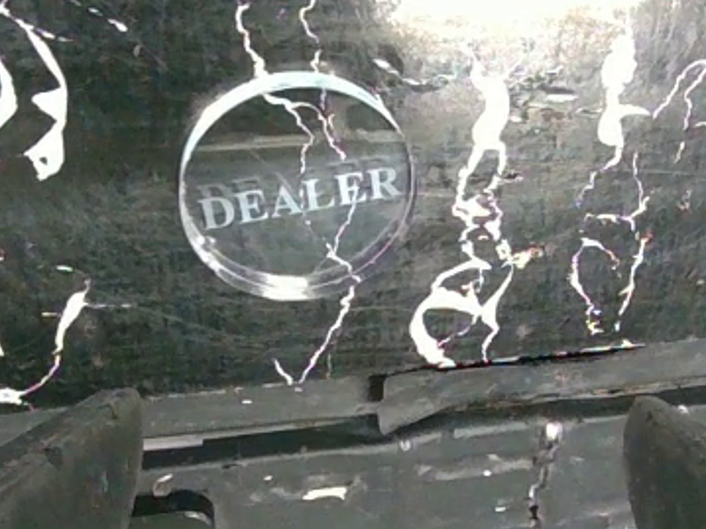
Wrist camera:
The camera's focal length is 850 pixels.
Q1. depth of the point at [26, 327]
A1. 22.2 centimeters

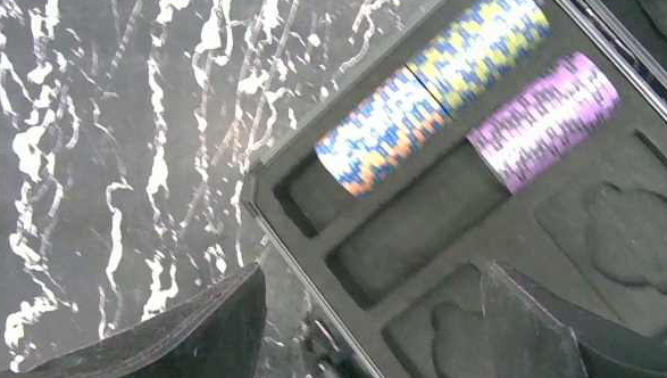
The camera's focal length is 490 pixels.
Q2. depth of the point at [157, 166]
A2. 38.5 centimeters

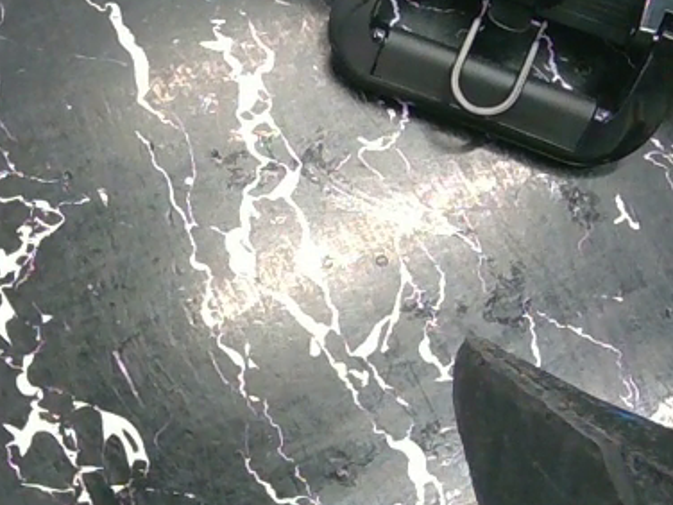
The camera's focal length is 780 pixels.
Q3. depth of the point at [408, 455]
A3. 31.0 centimeters

